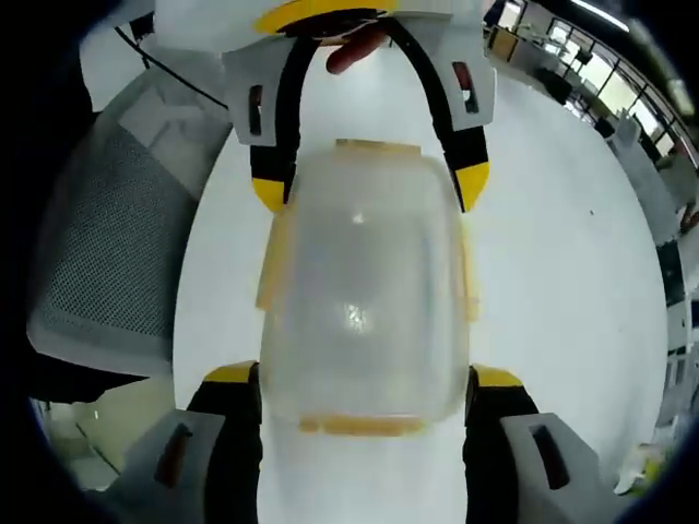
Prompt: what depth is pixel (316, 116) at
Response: 26.3 centimeters.

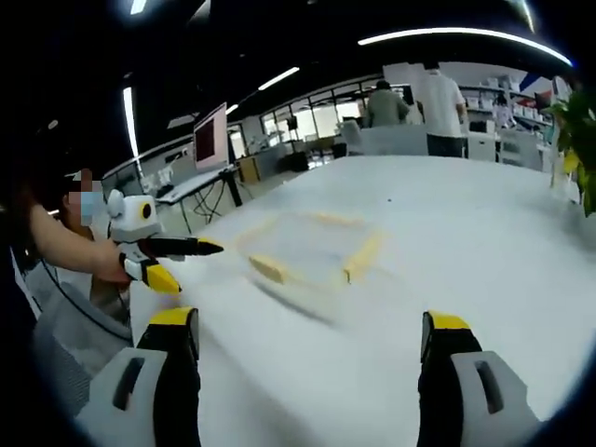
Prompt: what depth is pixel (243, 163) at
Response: 493.4 centimeters.

